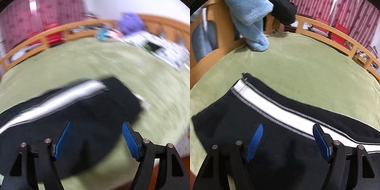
Measured in 3D, the distance from the black pants at (234, 116) to the green bedspread at (303, 64) is 37.5 cm.
Measured in 3D, the distance from the point at (252, 89) to the point at (306, 165) is 22.6 cm.
Measured in 3D, the distance from the point at (258, 106) to the point at (280, 126) is 7.1 cm.
Measured in 3D, the distance from the point at (352, 137) to the point at (319, 101) is 16.3 cm.
The black pants at (234, 116) is at a depth of 18.1 cm.
Seen from the camera, the green bedspread at (303, 64) lies at a depth of 42.0 cm.
